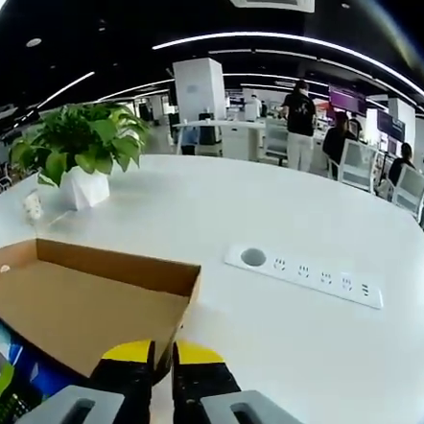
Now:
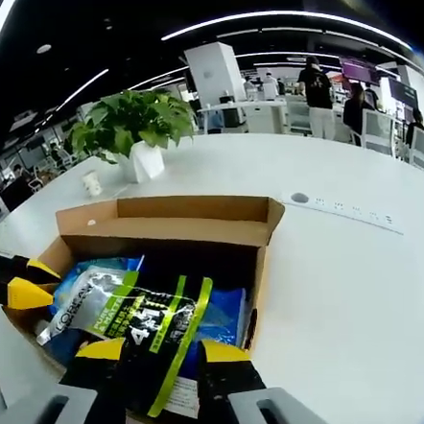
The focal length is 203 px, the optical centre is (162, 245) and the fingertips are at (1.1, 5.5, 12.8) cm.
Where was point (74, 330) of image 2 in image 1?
out of view
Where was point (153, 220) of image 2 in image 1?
[71, 272]
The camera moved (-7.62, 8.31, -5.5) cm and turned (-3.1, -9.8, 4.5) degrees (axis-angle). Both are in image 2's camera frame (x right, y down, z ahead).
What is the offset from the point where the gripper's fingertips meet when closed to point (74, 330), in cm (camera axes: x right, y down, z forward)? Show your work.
Same point in image 1: out of view, so can't triangulate
Depth by eye ≈ 17.5 cm
Right of the camera ≈ -8.7 cm
Down from the camera ≈ 8.4 cm
From the fingertips = (right, down, depth) − fingertips = (-8.7, 8.4, 17.5) − (1.1, 5.5, 12.8) = (-9.8, 2.9, 4.7) cm
Would the fingertips close on that exact spot? no
